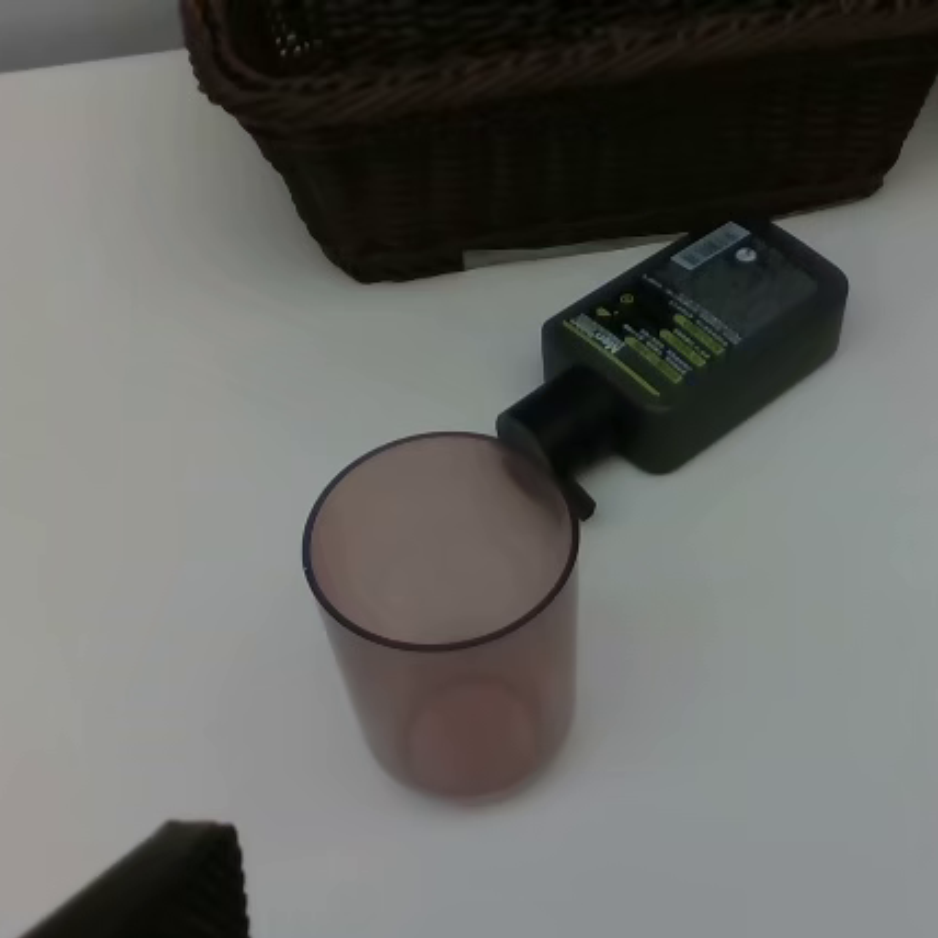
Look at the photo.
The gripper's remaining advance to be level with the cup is 25 cm.
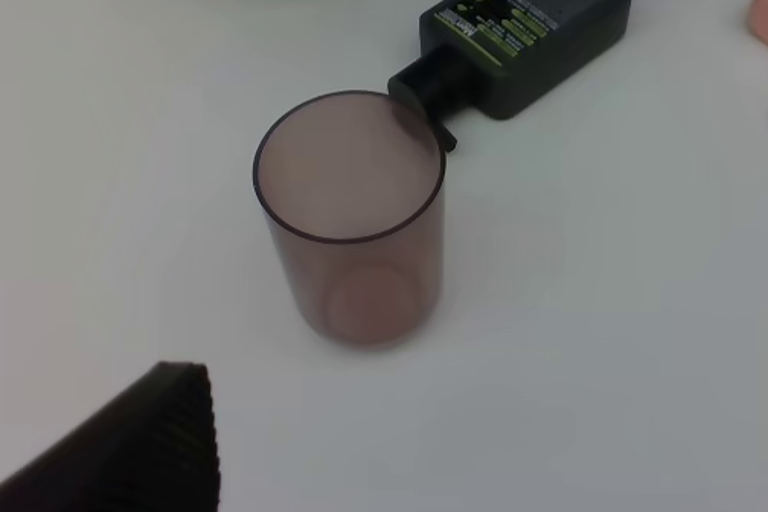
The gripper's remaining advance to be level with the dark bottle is 35 cm.
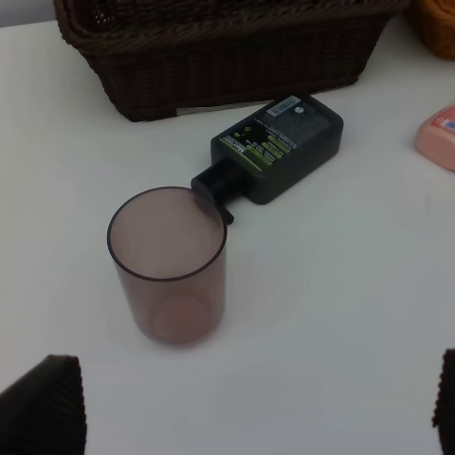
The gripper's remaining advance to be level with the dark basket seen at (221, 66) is 41 cm.
